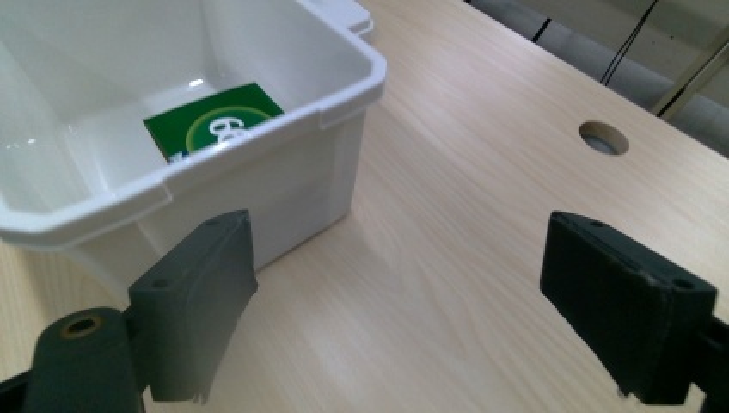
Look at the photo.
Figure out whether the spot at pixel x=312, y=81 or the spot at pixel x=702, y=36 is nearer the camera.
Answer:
The spot at pixel x=312, y=81.
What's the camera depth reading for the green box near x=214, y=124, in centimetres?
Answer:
22.4 cm.
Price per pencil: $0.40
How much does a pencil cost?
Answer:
A pencil costs $0.40.
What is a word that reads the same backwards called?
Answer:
It is called a palindrome.
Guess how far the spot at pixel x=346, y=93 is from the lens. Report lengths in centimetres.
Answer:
17.6 cm.
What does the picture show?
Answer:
A white plastic bin with a green item inside sits on a light wood-grain table, with two dark gripper fingers in the foreground.
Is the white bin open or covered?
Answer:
Open at the top
